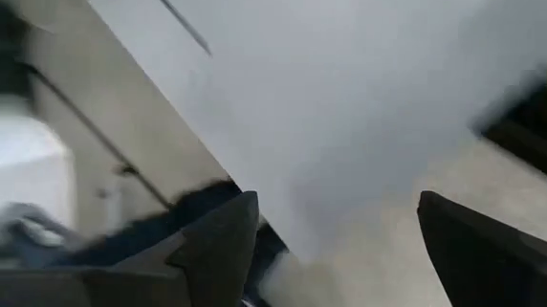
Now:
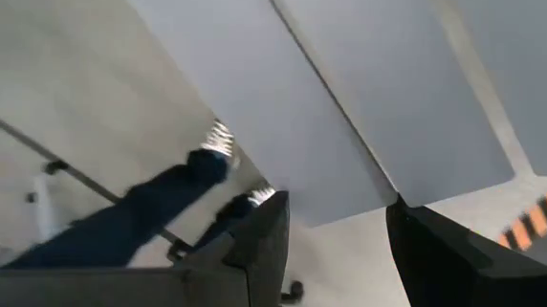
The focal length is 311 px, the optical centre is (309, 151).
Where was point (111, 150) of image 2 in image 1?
[173, 163]
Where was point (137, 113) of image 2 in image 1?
[198, 134]
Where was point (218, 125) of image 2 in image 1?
hidden
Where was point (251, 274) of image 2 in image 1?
on the gripper
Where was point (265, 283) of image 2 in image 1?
on the gripper
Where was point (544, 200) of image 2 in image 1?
out of view
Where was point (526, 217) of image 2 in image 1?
out of view
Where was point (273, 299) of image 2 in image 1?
on the gripper
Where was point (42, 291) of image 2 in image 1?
on the gripper
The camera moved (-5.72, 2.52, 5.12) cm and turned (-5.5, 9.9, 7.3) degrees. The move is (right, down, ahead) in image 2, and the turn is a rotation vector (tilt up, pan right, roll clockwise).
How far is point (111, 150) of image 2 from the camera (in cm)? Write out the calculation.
In image 1: (173, 163)
Lens distortion: small
With the camera's turn undone = (173, 163) rotated by (5.5, -9.9, -7.3) degrees = (104, 155)
Parallax in x = 104 − 111 = -7 px, too small to triangulate
Estimated depth ≈ 132.1 cm
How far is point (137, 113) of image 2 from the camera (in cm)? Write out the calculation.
In image 1: (198, 134)
Lens distortion: small
With the camera's turn undone = (198, 134) rotated by (5.5, -9.9, -7.3) degrees = (128, 120)
Parallax in x = 128 − 137 = -9 px, too small to triangulate
Estimated depth ≈ 116.5 cm
